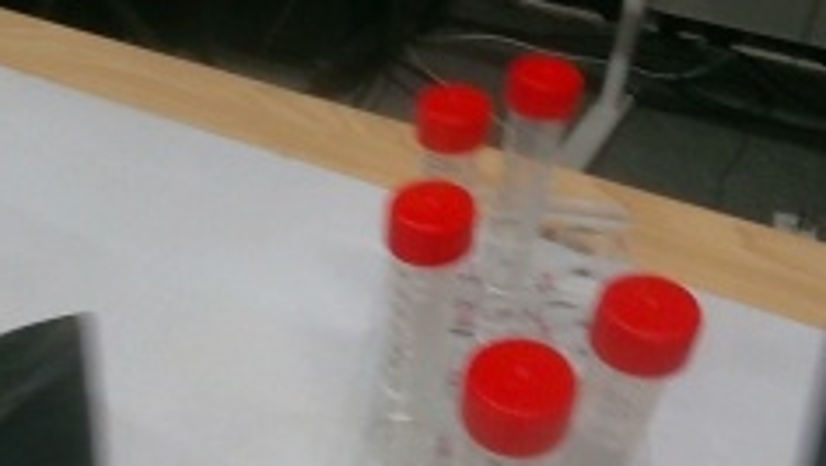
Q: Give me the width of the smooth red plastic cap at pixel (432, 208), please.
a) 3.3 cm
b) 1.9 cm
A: b
